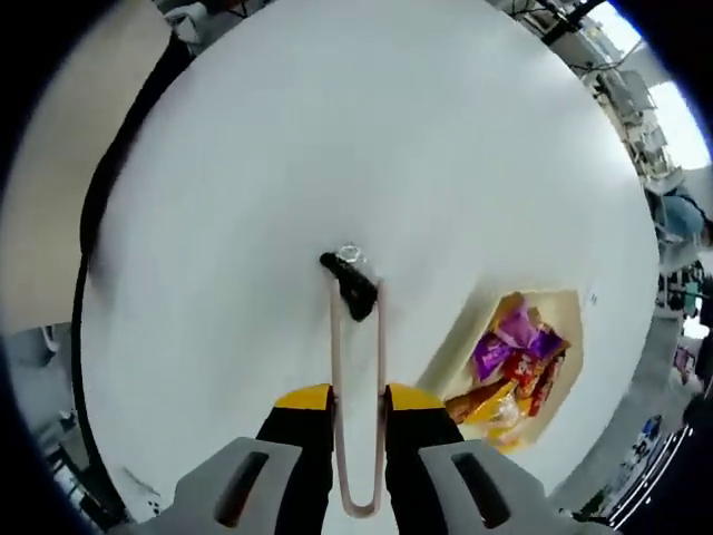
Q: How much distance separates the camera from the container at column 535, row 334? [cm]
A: 13.9 cm
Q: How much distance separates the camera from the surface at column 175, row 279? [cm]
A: 15.0 cm
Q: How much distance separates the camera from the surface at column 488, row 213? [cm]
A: 17.4 cm
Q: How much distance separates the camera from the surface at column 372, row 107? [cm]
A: 15.8 cm
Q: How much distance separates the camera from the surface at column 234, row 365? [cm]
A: 16.0 cm
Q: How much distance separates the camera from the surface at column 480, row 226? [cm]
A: 17.4 cm
